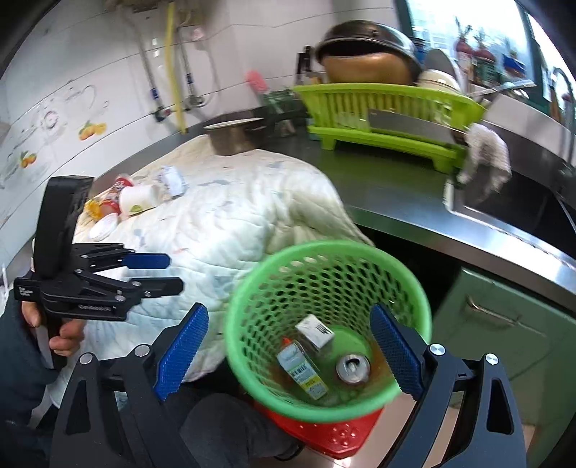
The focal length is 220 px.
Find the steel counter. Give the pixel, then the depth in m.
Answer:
(407, 194), 0.324 m

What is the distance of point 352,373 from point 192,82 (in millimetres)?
912

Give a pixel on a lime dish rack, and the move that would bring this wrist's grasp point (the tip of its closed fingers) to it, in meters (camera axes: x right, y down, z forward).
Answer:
(384,137), offset (0.201, -0.260, 0.262)

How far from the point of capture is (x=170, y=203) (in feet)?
1.383

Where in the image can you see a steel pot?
[230, 137]

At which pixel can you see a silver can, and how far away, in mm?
(353, 368), 305 mm

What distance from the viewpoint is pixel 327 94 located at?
41.4cm

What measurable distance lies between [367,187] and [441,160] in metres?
0.196

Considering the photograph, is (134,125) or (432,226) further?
(134,125)

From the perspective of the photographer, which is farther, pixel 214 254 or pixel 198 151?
pixel 198 151

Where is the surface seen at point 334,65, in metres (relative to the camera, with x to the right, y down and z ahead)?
(0.105, -0.395, 0.360)

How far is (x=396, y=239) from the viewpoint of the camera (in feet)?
1.071

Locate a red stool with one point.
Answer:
(338,437)

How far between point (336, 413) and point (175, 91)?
0.876m

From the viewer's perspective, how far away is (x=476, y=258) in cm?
22.1

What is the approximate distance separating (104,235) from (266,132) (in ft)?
1.815

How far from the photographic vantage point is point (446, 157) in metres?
0.336

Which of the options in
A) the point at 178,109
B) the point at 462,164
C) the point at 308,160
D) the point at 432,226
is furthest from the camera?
the point at 178,109

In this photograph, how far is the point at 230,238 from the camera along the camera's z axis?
1.030 ft

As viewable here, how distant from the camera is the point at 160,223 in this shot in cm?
36.7

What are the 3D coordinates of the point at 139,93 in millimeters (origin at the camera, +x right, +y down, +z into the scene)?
(-469, -484, 460)

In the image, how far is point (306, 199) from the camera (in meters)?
0.359

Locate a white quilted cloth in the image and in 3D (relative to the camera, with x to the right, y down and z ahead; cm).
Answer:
[230,216], at (-8.8, -4.4, 33.3)
